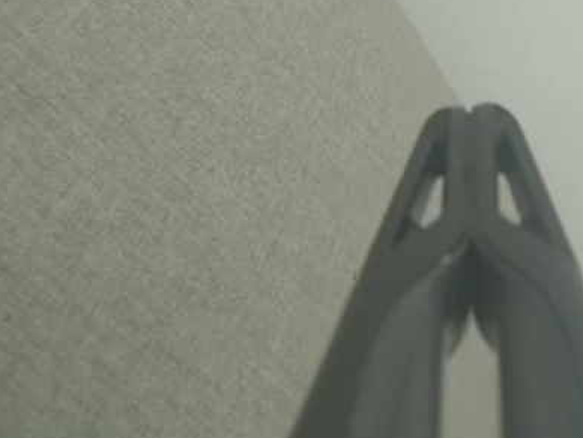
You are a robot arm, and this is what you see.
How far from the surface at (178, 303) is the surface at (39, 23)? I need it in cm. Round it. Just about 9 cm.
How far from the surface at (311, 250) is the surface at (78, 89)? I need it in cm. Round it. Just about 10 cm.
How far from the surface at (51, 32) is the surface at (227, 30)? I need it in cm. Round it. Just about 8 cm.
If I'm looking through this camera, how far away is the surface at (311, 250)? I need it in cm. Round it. The depth is 28 cm.
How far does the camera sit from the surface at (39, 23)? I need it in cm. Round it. I'd estimate 21 cm.
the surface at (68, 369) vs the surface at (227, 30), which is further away The surface at (227, 30), it's more distant.
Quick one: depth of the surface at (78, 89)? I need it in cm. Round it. Somewhere near 22 cm.
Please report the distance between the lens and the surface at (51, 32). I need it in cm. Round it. That's 22 cm.
